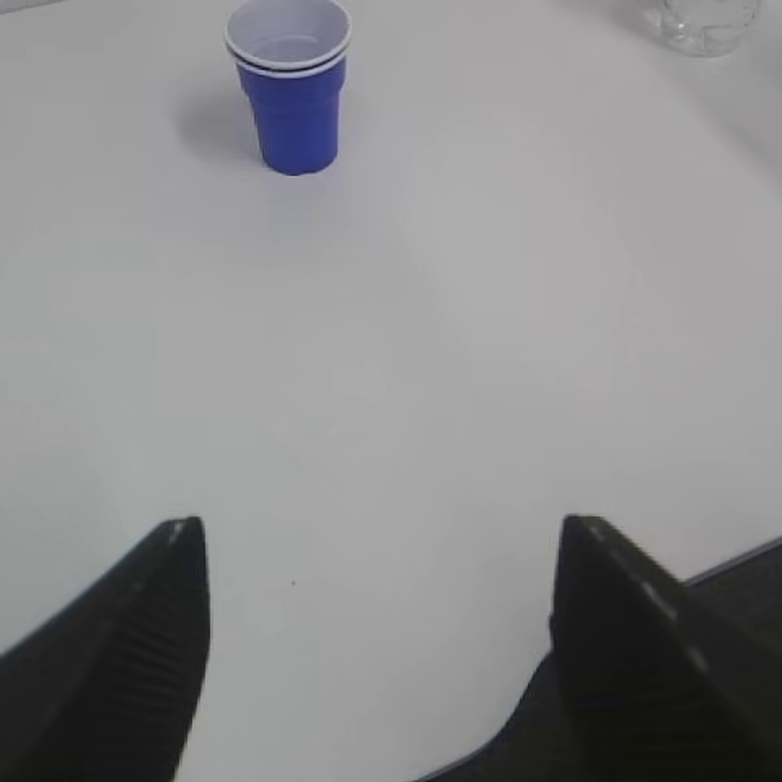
Where along the depth axis is the cup, counting from the camera?
Options: 0.838 meters | 1.586 meters | 0.443 meters
0.443 meters
Find the gripper displacement, left-right and up-down in the camera view, that aligns it with the cup.
Options: 0.046 meters to the left, then 0.057 meters down | 0.046 meters to the left, then 0.057 meters up | 0.046 meters to the right, then 0.057 meters up | 0.046 meters to the right, then 0.057 meters down
0.046 meters to the left, then 0.057 meters up
